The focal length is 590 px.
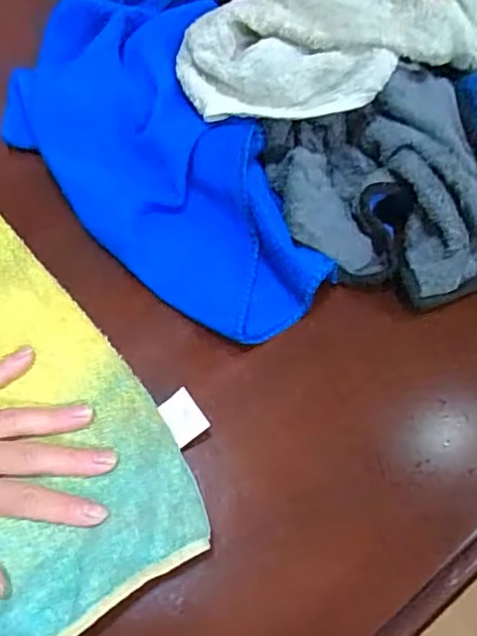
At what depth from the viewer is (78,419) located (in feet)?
1.08

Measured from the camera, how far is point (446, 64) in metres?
0.42

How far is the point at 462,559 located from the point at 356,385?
0.385 feet

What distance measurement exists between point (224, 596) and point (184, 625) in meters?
0.03

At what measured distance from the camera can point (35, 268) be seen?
1.196ft

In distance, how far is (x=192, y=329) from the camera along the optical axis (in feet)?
1.25

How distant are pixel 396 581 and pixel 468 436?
102 millimetres

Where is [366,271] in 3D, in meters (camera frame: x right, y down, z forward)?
(0.080, -0.027, 0.400)

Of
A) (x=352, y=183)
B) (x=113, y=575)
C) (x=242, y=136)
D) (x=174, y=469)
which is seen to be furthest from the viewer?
(x=352, y=183)

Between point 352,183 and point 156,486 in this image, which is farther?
point 352,183

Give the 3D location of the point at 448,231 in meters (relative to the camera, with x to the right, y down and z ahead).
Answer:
(0.122, -0.049, 0.379)

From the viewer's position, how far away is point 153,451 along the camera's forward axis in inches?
12.67

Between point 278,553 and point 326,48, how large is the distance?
0.974 feet

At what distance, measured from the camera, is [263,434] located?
35.9 cm

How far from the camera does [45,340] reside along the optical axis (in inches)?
13.71

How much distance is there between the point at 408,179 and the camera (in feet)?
1.26

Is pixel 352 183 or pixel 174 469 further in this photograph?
pixel 352 183

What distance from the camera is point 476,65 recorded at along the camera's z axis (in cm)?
42.0

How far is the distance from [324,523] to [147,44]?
326mm

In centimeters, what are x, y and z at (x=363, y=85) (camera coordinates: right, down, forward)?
(6.9, -13.0, 37.4)

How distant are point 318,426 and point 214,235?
13.6cm

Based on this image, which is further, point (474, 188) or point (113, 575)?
point (474, 188)

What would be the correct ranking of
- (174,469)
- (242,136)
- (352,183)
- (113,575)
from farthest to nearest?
(352,183) > (242,136) > (174,469) > (113,575)
